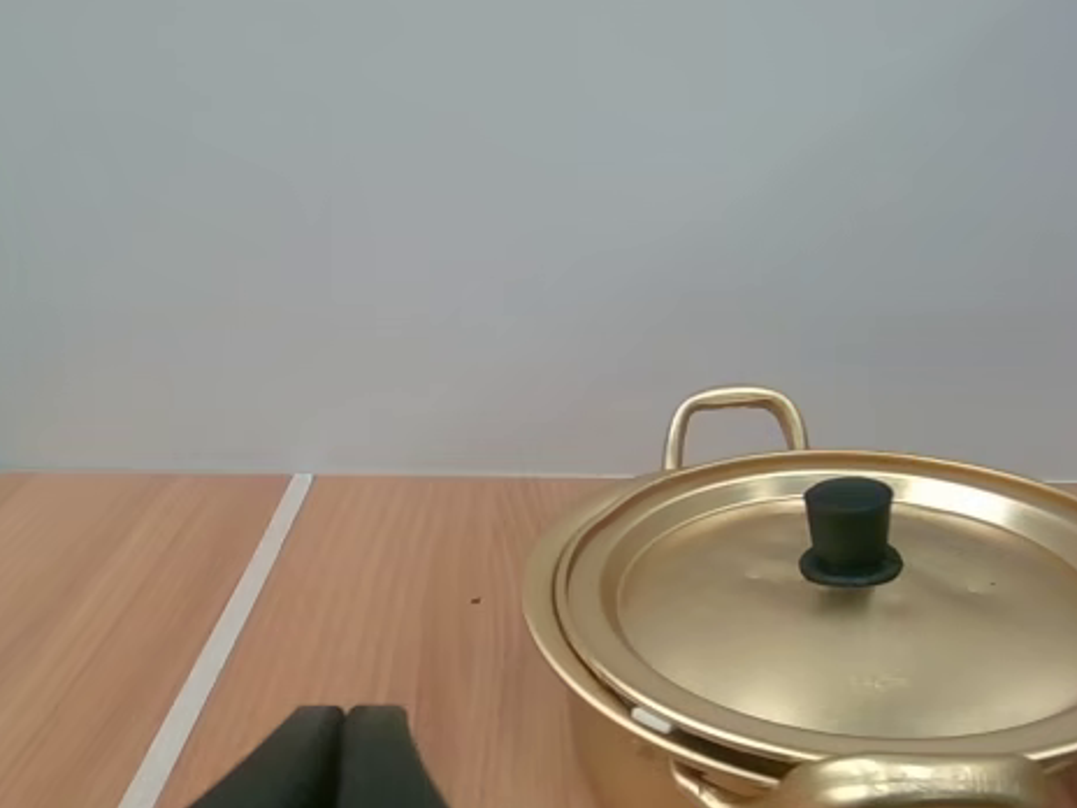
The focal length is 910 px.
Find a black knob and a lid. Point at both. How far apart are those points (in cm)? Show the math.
Black knob: pixel (850, 553), depth: about 25.1 cm
Lid: pixel (804, 602), depth: about 25.1 cm
Difference in the image plane: about 1.9 cm
Depth difference = 25.1 - 25.1 = 0.0 cm
Total distance = sqrt(difference in the image plane^2 + depth difference^2) = sqrt(1.9^2 + 0.0^2) = 1.9 cm
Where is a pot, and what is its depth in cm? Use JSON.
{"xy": [808, 723], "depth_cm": 21.6}
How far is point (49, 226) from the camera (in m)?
0.444
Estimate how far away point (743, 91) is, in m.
0.377
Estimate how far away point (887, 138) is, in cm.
38.0
